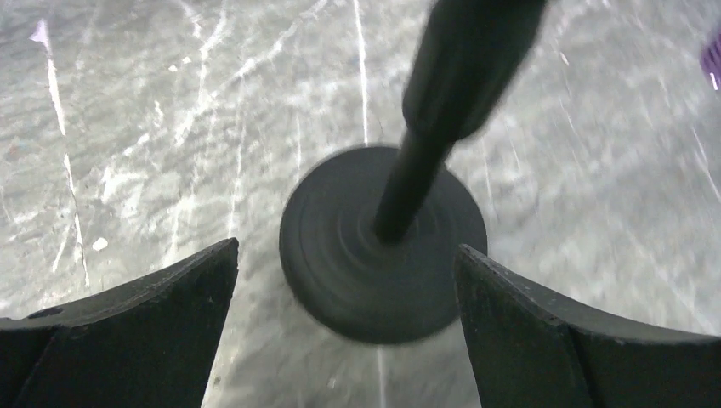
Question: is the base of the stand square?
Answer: No, the base is round.

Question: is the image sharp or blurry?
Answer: It's fairly soft and blurry overall.

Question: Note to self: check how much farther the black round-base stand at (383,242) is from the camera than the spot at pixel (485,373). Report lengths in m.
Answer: The black round-base stand at (383,242) is farther by 0.077 metres.

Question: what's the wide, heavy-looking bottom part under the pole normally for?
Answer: Keeping the pole upright and stable

